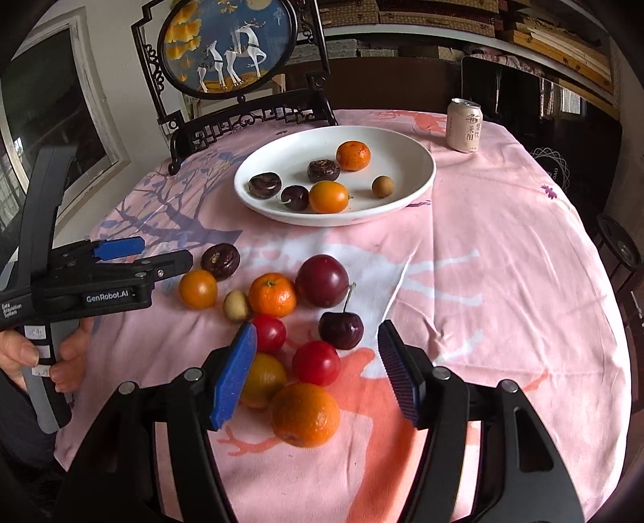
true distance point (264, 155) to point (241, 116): 9.0 inches.
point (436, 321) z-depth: 6.6 inches.
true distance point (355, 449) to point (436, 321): 4.2 inches.
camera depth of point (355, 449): 4.7 inches.
